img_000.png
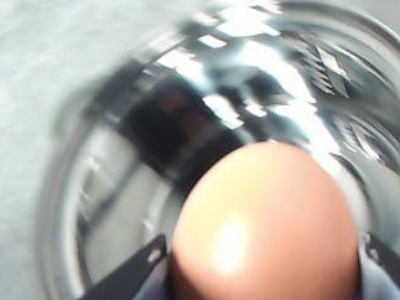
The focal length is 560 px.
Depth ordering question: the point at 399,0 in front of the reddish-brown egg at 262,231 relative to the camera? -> no
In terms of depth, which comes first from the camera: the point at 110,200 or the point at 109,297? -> point at 109,297
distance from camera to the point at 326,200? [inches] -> 4.6
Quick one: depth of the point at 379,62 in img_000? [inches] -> 11.8
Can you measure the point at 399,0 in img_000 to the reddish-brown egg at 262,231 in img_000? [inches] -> 16.9
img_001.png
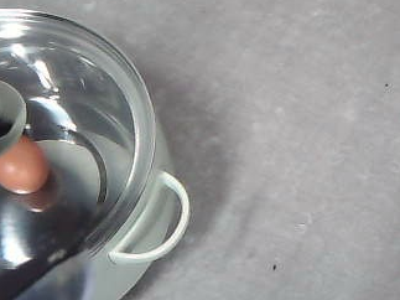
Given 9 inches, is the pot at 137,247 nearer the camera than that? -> no
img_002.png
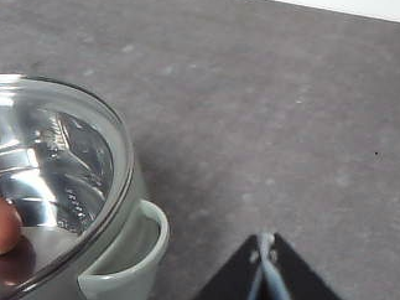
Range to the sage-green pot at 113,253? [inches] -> 14.8
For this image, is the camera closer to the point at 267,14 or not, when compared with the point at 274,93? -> no
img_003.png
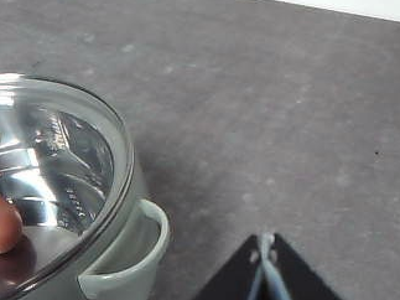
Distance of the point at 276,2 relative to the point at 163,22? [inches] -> 7.0
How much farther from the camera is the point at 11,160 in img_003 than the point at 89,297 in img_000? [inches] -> 16.3
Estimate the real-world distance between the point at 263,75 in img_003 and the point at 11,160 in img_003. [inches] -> 13.0
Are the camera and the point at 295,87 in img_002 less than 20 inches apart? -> no
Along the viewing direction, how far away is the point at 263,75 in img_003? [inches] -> 27.9
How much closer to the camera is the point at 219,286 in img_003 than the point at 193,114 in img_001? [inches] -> 19.0
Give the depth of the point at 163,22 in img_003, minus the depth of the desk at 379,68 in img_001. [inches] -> 9.0
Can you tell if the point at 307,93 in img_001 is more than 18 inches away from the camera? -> yes
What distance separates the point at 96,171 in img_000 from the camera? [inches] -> 14.6
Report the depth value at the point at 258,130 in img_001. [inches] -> 22.5
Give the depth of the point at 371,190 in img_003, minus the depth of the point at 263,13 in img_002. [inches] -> -11.2
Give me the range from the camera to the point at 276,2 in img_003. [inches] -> 33.7
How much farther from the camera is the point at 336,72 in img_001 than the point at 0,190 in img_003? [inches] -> 3.2
